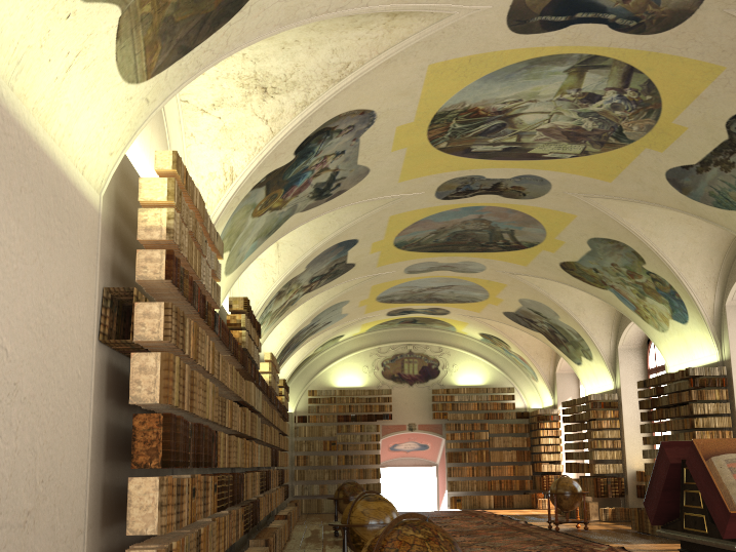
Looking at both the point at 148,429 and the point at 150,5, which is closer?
the point at 150,5

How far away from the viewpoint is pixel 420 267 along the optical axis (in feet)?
87.4

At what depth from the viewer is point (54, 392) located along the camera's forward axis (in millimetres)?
6655

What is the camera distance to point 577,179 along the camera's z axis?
1815 cm

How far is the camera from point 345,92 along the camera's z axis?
12.2 meters

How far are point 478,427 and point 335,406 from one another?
588 centimetres

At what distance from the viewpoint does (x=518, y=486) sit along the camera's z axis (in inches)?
1433

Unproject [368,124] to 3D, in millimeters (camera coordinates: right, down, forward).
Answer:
(2, -2313, 13895)

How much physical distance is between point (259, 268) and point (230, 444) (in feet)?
23.3

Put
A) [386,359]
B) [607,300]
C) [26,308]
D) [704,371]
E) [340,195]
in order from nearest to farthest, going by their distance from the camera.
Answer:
[26,308] → [340,195] → [704,371] → [607,300] → [386,359]

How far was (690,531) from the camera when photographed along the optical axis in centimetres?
759

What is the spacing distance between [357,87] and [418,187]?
6.30 m

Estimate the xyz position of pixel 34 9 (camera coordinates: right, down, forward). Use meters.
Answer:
(-2.08, -1.66, 5.70)

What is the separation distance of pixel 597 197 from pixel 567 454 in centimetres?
1451

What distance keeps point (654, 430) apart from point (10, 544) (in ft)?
64.1

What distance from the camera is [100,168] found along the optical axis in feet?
25.7

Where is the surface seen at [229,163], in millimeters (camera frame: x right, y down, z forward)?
(-1884, -1530, 12421)

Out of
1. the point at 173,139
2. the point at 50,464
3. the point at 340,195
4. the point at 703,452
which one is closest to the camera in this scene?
the point at 50,464

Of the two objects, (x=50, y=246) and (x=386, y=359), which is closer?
(x=50, y=246)

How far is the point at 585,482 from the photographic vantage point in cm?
2883

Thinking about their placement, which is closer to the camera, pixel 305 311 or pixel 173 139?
pixel 173 139

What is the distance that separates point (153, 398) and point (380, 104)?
6579mm

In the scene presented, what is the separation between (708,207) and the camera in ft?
56.2
